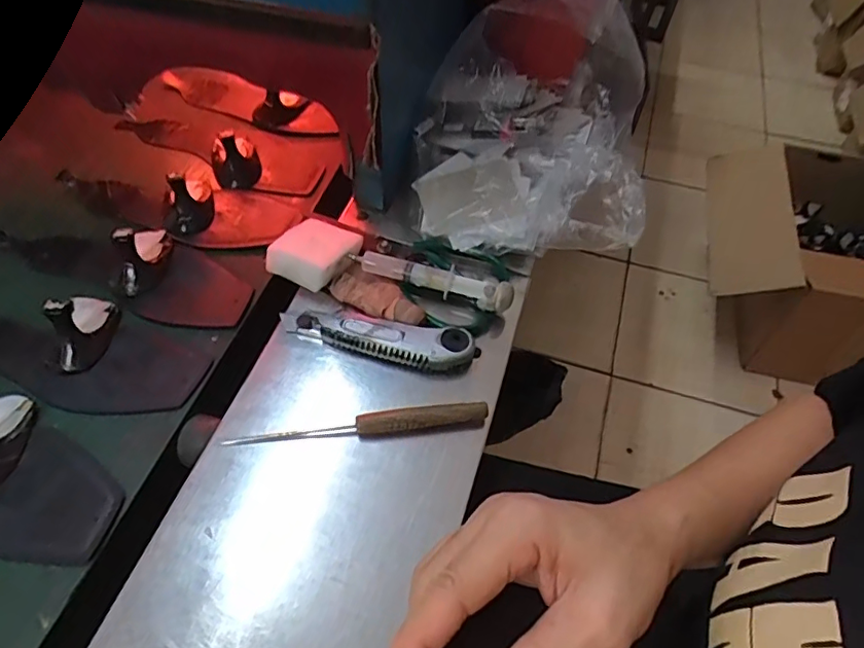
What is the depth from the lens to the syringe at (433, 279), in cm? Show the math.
Opposite edges: (352, 259), (513, 296)
Actual span parallel to the image plane ≈ 14.6 cm
Span in pixels = sqrt((513 - 352)^2 + (296 - 259)^2) = 165 px
Focal length ≈ 570 px
Depth = focal length * actual span / span in pixels = 570 * 14.6 / 165 = 50.4 cm
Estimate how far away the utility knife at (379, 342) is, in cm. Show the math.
Opposite edges: (285, 329), (479, 351)
Actual span parallel to the image plane ≈ 16.1 cm
Span in pixels = sqrt((479 - 285)^2 + (351 - 329)^2) = 195 px
Depth = focal length * actual span / span in pixels = 570 * 16.1 / 195 = 47.1 cm
